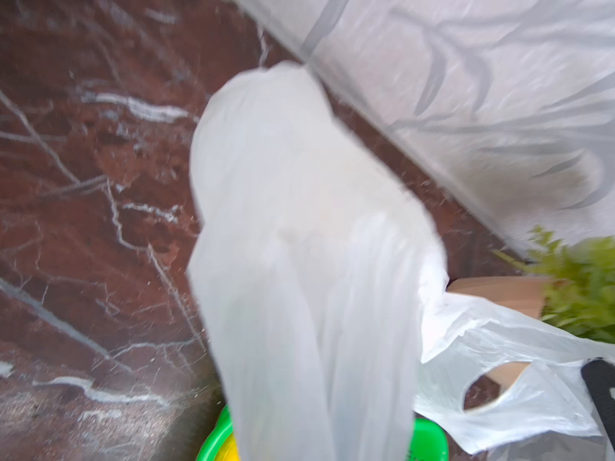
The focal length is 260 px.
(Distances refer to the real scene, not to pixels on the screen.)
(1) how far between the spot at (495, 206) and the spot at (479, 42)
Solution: I'd say 39.2 centimetres.
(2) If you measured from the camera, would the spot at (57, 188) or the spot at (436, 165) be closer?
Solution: The spot at (57, 188) is the nearer one.
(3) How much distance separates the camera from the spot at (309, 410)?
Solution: I'd say 7.1 centimetres.
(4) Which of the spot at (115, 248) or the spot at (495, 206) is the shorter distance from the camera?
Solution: Looks like the spot at (115, 248).
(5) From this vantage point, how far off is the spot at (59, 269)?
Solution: That's 28.8 centimetres.
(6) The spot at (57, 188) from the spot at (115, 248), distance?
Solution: Roughly 7.5 centimetres in a straight line.
